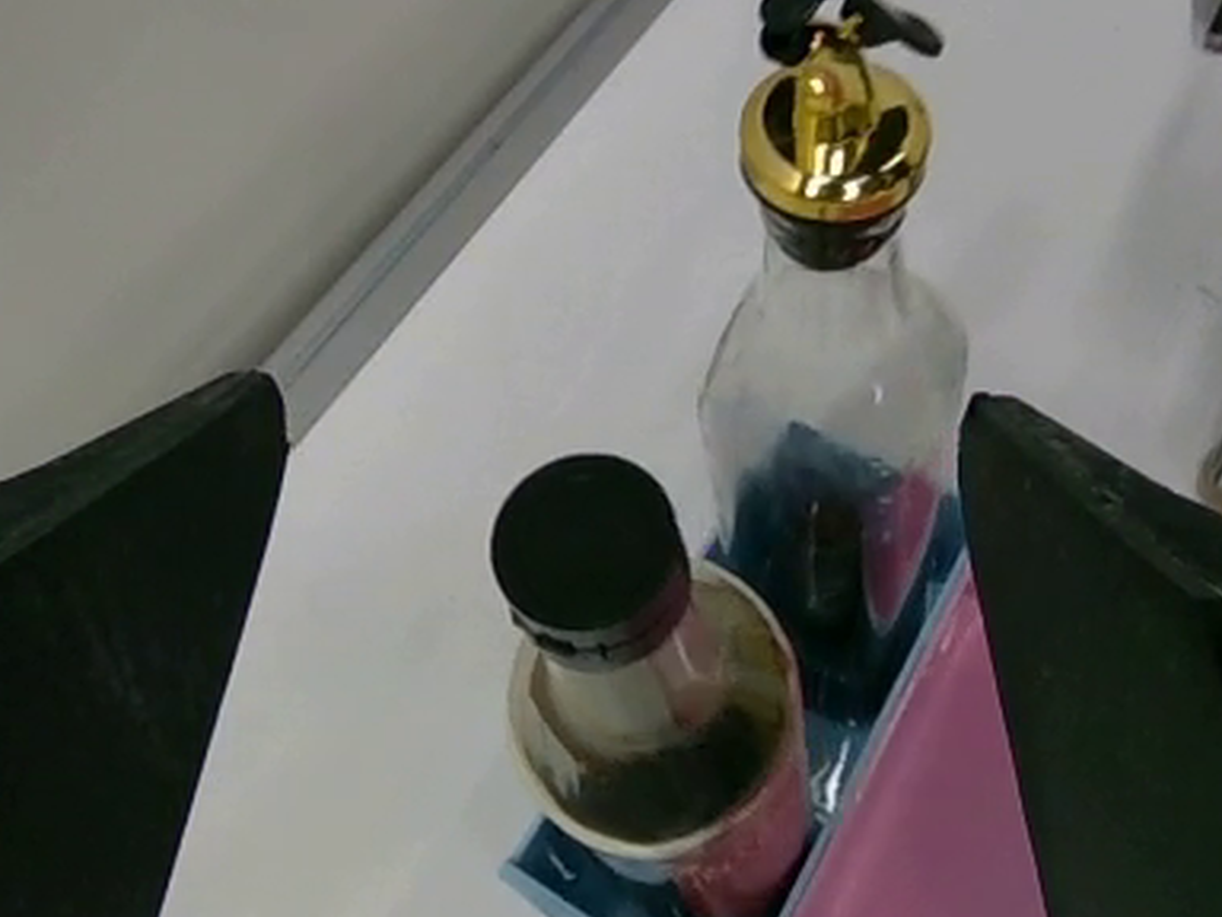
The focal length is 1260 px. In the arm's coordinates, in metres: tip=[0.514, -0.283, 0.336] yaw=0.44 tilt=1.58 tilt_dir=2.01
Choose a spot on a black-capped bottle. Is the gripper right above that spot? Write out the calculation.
Black-capped bottle: at (618, 686)
Going straight down, the gripper lands at: (722, 796)
Offset right in the image ≈ -0.014 m
Offset up in the image ≈ 0.003 m
Image right, in the arm's axes = (cos(yaw), sin(yaw)) = (cos(0.44), sin(0.44)) = (0.905, 0.426)
Image up, in the arm's axes = (-sin(yaw), cos(yaw)) = (-0.426, 0.905)
Move = offset right × image right + offset up × image up = -0.014 × (0.905, 0.426) + 0.003 × (-0.426, 0.905) = (-0.014, -0.003) m
Target = tip + move = (0.514, -0.283) + (-0.014, -0.003) = (0.500, -0.286) m
Distance to move = √((-0.014)² + (-0.003)²) = 0.014 m
Lined up (within 0.02 m)? 0.014 < 0.02, so yes
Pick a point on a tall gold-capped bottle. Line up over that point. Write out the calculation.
Tall gold-capped bottle: at (832, 335)
Going straight down, the gripper lands at: (722, 796)
Offset right in the image ≈ 0.029 m
Offset up in the image ≈ 0.078 m
Image right, in the arm's axes = (cos(yaw), sin(yaw)) = (cos(0.44), sin(0.44)) = (0.905, 0.426)
Image up, in the arm's axes = (-sin(yaw), cos(yaw)) = (-0.426, 0.905)
Move = offset right × image right + offset up × image up = 0.029 × (0.905, 0.426) + 0.078 × (-0.426, 0.905) = (-0.007, 0.083) m
Target = tip + move = (0.514, -0.283) + (-0.007, 0.083) = (0.507, -0.200) m
Distance to move = √((-0.007)² + 0.083²) = 0.083 m
Lined up before the move (within 0.02 m)? 0.083 ≥ 0.02, so no
